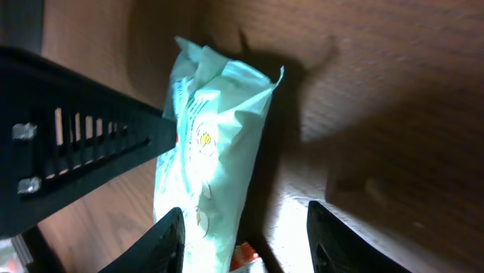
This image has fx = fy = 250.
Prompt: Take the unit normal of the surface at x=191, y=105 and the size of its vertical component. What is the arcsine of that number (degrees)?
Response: 67°

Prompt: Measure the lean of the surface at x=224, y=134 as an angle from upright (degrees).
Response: 70°

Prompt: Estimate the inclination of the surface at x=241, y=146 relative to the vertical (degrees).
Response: 30°

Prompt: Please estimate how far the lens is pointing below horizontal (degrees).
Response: 54°

